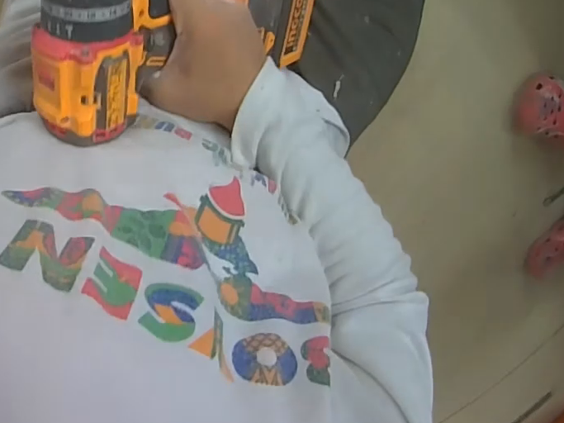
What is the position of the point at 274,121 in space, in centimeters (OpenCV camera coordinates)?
(-0.5, -6.0, 34.5)

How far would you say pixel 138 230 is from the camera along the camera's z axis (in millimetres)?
264

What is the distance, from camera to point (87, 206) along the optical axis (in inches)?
9.79

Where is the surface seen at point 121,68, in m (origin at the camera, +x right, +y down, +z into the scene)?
(-0.090, -0.081, 0.270)

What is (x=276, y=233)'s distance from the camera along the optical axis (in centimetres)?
35.0

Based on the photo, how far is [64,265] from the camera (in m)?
0.213

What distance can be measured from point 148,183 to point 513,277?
104.3 centimetres

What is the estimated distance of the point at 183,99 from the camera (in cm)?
33.1

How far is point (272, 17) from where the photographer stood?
38.5 centimetres

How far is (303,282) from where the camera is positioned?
34.9cm

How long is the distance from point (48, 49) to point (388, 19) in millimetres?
391

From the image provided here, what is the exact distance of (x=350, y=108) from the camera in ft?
1.665

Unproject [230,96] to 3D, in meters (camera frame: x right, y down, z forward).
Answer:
(-0.034, -0.076, 0.333)

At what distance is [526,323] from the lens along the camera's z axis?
1.266 metres
